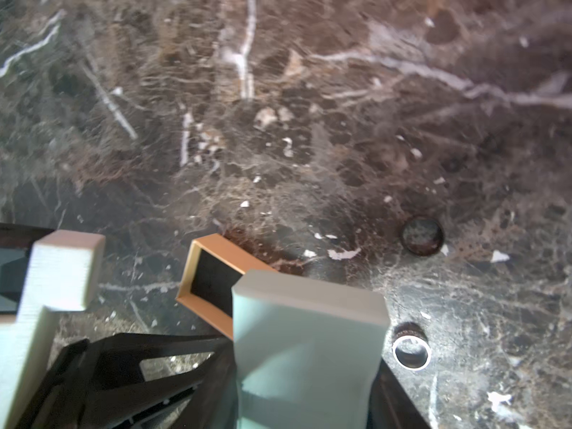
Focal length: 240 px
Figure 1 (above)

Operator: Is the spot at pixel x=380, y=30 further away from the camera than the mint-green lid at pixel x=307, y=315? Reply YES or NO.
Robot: YES.
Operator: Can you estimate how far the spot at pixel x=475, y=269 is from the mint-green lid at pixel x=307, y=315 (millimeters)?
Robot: 116 millimeters.
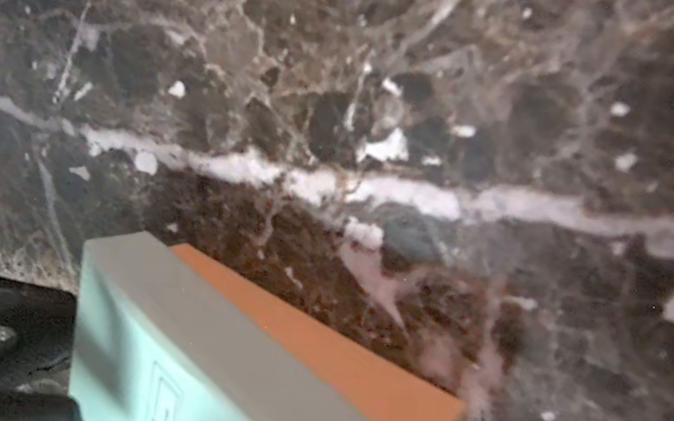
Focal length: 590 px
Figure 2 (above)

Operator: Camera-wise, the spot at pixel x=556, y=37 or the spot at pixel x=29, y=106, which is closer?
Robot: The spot at pixel x=556, y=37.
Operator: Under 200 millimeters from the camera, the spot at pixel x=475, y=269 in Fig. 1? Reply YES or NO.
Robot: YES.
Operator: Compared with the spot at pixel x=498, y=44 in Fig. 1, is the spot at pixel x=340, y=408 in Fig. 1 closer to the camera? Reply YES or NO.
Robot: YES.
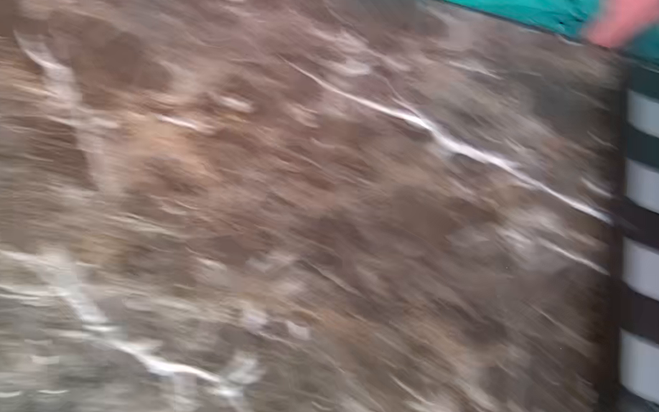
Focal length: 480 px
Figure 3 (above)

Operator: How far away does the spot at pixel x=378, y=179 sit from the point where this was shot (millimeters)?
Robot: 394 millimeters.
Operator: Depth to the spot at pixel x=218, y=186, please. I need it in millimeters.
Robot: 355 millimeters.
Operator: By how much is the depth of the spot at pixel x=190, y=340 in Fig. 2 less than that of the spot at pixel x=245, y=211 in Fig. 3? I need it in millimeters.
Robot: 249 millimeters.
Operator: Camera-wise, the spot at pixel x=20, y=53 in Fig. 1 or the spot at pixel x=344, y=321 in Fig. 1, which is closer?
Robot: The spot at pixel x=344, y=321 in Fig. 1.
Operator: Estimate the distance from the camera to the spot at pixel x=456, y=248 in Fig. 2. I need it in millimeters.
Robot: 111 millimeters.
